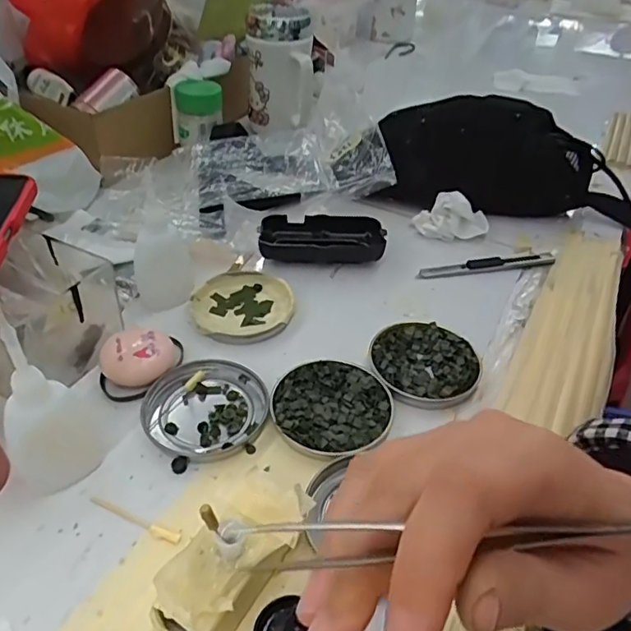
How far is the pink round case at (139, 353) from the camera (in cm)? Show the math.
Endpoints: (99, 356), (180, 356)
Real size ≈ 5.5 cm
Size in the image = 180 - 99 = 81 px
Focal length ≈ 560 px
Distance from the camera = focal length × real size / size in the image = 560 × 5.5 / 81 = 38.0 cm
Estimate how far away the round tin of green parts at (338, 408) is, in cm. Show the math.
Endpoints: (270, 408), (393, 408)
Real size ≈ 8.1 cm
Size in the image = 393 - 270 = 123 px
Distance from the camera = focal length × real size / size in the image = 560 × 8.1 / 123 = 36.9 cm
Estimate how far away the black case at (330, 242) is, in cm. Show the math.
Endpoints: (258, 239), (385, 239)
Real size ≈ 11.5 cm
Size in the image = 385 - 258 = 127 px
Distance from the camera = focal length × real size / size in the image = 560 × 11.5 / 127 = 50.7 cm
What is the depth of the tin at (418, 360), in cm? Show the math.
Endpoints: (371, 362), (479, 362)
Real size ≈ 7.9 cm
Size in the image = 479 - 371 = 108 px
Distance from the camera = focal length × real size / size in the image = 560 × 7.9 / 108 = 41.0 cm
